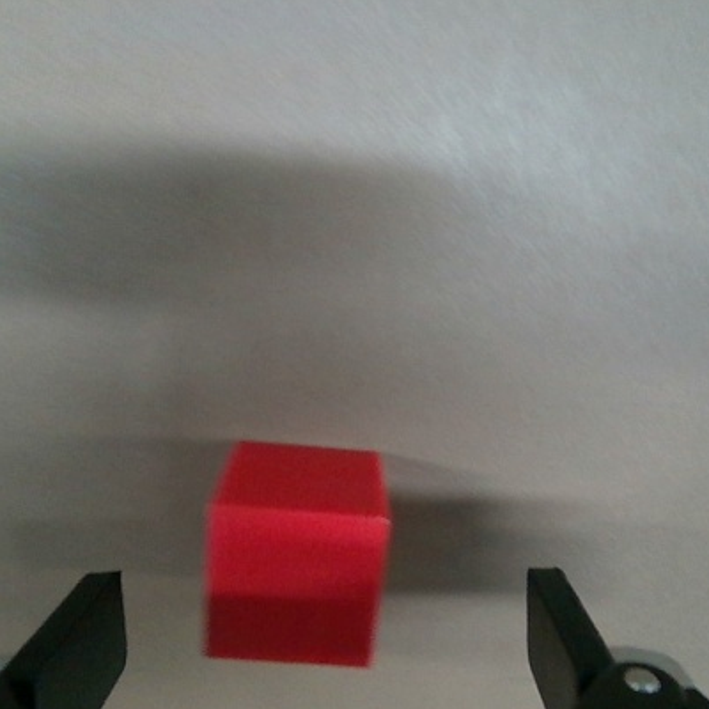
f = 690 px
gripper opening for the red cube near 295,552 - 3.4 centimeters.
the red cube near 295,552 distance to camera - 12.8 centimeters.
